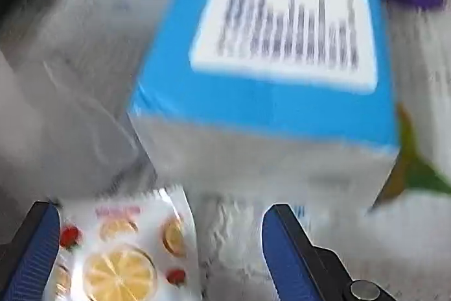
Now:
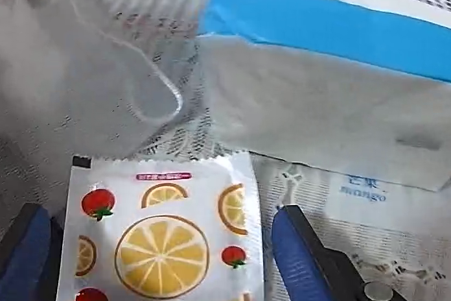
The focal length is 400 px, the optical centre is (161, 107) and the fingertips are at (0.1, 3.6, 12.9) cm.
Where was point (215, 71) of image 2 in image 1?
[147, 136]
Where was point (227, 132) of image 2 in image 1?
[169, 176]
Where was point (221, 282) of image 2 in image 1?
[168, 298]
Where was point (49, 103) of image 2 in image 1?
[31, 154]
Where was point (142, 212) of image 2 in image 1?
[103, 243]
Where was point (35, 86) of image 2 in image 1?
[19, 141]
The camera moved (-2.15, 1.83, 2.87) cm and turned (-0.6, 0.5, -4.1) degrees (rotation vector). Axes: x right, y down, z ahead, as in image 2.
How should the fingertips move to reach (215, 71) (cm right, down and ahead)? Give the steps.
Match in image 1: (147, 136)
Lens distortion: small
With the camera's turn undone = (147, 136) rotated by (0.6, -0.5, 4.1) degrees = (142, 131)
Shift in x = 142 − 215 = -73 px
Pixels from centre = 142 − 161 = -19 px
Depth = (focal length × move right − pixels from centre × move ahead) ÷ shift = (400 × (-2.15) − (-19) × 2.87) ÷ (-73) = (-860 − (-54.53)) ÷ (-73) = -805.47 ÷ (-73) = 11.0 cm
Right of the camera = (x − centre x) × depth ÷ focal length = (215 − 161) × 11.0 ÷ 400 = 1.5 cm
Down from the camera = (y − centre y) × depth ÷ focal length = (71 − 107) × 11.0 ÷ 400 = -1.0 cm
Offset = (right, down, depth) − fingertips = (1.5, -1.0, 11.0) − (0.1, 3.6, 12.9) = (1.4, -4.6, -1.9) cm
Between the fingers? no
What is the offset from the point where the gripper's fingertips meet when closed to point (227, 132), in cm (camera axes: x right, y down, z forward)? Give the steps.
Match in image 1: (169, 176)
Lens distortion: small
With the camera's turn undone = (169, 176) rotated by (0.6, -0.5, 4.1) degrees = (161, 172)
Shift in x = 161 − 227 = -66 px
Pixels from centre = 161 − 161 = 0 px
Depth = (focal length × move right − pixels from centre × move ahead) ÷ shift = (400 × (-2.15) − 0 × 2.87) ÷ (-66) = (-860 − 0) ÷ (-66) = -860 ÷ (-66) = 13.0 cm
Right of the camera = (x − centre x) × depth ÷ focal length = (227 − 161) × 13.0 ÷ 400 = 2.1 cm
Down from the camera = (y − centre y) × depth ÷ focal length = (132 − 107) × 13.0 ÷ 400 = 0.8 cm
Offset = (right, down, depth) − fingertips = (2.1, 0.8, 13.0) − (0.1, 3.6, 12.9) = (2.0, -2.8, 0.1) cm
Between the fingers? no
